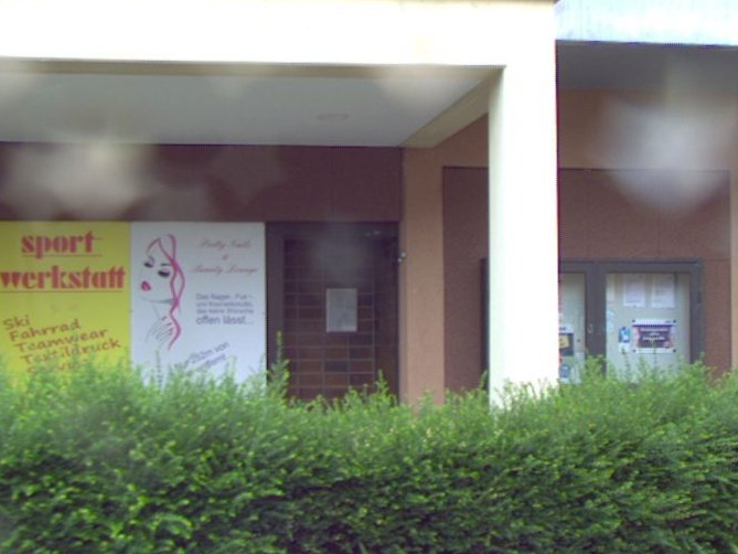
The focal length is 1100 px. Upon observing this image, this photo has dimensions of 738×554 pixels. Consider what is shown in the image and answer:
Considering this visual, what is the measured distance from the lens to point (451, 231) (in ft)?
32.7

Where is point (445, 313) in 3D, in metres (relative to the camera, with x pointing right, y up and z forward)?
(0.64, -0.32, 9.90)

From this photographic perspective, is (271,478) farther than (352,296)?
No

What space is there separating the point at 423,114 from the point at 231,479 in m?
4.48

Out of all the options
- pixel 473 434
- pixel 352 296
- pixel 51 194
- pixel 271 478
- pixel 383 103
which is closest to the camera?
pixel 271 478

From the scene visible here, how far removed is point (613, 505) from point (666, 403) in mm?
785

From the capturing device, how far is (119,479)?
16.5 ft

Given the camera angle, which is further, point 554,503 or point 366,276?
point 366,276

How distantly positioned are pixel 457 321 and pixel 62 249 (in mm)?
3536

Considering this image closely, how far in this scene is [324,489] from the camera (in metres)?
5.46

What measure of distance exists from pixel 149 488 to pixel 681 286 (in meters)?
6.70

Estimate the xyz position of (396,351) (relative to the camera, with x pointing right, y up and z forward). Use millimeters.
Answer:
(228, -654, 10069)

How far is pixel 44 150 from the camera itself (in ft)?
30.2

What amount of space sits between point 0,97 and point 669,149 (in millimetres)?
5981

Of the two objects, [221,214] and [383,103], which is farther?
[221,214]

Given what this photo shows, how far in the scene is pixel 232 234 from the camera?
963cm

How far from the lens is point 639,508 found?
19.8ft

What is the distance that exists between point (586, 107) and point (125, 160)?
4.16m

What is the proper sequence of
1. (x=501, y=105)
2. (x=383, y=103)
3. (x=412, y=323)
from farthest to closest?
(x=412, y=323)
(x=383, y=103)
(x=501, y=105)

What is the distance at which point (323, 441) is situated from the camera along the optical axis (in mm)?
5522

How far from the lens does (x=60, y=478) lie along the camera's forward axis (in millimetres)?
4946

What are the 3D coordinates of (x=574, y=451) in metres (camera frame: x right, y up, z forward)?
(1.07, -0.90, 5.97)

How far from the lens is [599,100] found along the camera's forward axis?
10302mm
